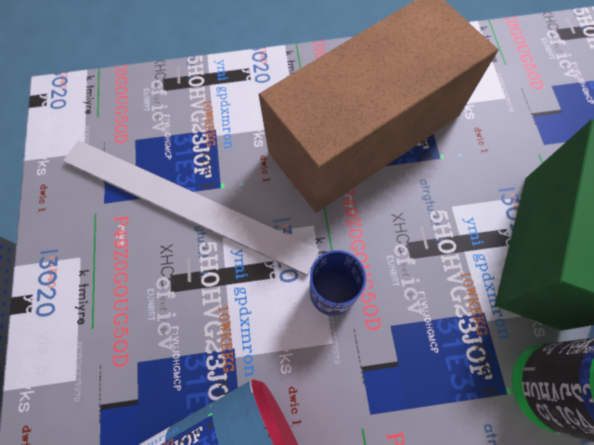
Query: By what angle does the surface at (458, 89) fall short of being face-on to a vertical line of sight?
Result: 90°.
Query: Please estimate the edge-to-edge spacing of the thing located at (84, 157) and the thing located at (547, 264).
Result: 13 centimetres.
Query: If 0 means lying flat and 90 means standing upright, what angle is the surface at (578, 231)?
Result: 0°.
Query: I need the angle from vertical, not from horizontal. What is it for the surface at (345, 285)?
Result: 90°.
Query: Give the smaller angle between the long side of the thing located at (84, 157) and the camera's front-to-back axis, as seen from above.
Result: 61°.
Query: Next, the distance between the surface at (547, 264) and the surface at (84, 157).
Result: 34 centimetres.
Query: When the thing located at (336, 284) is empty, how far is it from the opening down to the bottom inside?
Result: 4 centimetres.
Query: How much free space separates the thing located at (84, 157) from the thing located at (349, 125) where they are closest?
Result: 3 centimetres.
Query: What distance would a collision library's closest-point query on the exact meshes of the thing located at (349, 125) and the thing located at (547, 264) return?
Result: 7 centimetres.
